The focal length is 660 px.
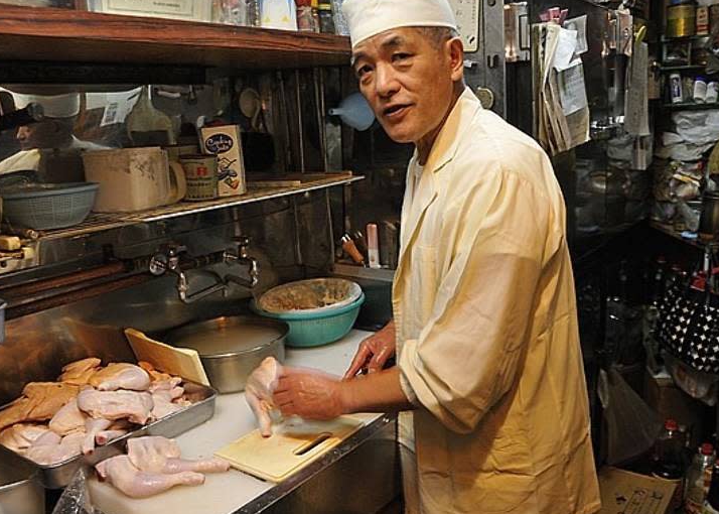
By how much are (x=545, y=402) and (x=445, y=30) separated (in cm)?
68

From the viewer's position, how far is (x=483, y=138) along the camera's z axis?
3.64ft

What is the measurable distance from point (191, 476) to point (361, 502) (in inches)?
14.6

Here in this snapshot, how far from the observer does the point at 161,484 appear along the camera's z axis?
1.11m

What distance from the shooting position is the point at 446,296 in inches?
41.2

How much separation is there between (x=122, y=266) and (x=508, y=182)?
2.93 ft

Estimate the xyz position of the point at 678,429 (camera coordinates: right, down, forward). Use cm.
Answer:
(121, 65, 247)

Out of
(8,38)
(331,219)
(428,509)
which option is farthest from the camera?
(331,219)

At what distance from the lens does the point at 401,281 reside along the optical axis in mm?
1270

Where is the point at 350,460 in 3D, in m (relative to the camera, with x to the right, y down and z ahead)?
(-0.02, 0.39, 1.26)

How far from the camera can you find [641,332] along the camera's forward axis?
116 inches

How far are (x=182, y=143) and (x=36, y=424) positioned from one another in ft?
2.38

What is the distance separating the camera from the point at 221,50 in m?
1.39

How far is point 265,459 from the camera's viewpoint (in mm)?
1190

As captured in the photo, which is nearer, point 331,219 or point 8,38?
point 8,38

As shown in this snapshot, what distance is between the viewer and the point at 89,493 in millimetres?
1123

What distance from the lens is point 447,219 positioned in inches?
42.0

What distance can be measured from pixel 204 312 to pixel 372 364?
558 mm

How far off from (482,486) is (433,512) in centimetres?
14

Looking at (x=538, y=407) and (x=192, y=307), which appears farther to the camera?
(x=192, y=307)

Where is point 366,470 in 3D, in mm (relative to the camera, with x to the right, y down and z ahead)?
(13, 428, 1316)

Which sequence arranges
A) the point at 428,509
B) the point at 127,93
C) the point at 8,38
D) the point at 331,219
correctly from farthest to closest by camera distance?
the point at 331,219
the point at 127,93
the point at 428,509
the point at 8,38

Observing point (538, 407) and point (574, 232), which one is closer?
point (538, 407)
